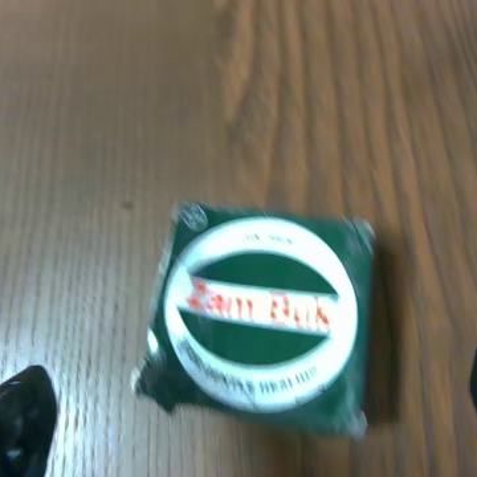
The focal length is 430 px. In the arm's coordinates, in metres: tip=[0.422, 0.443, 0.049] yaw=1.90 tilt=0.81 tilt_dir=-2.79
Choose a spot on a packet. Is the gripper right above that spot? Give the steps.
Packet: at (260, 318)
Where the gripper would land: (250, 397)
Gap right in the image: about 0.002 m
Gap up in the image: about 0.021 m
Image right, in the arm's axes = (cos(yaw), sin(yaw)) = (cos(1.90), sin(1.90)) = (-0.323, 0.946)
Image up, in the arm's axes = (-sin(yaw), cos(yaw)) = (-0.946, -0.323)
Move = gap right * image right + gap up * image up = 0.002 * (-0.323, 0.946) + 0.021 * (-0.946, -0.323) = (-0.021, -0.005) m
Target = tip + move = (0.422, 0.443) + (-0.021, -0.005) = (0.401, 0.438) m
Length of the move = sqrt((-0.021)^2 + (-0.005)^2) = 0.022 m
Lined up (within 0.02 m)? 0.022 >= 0.02, so no
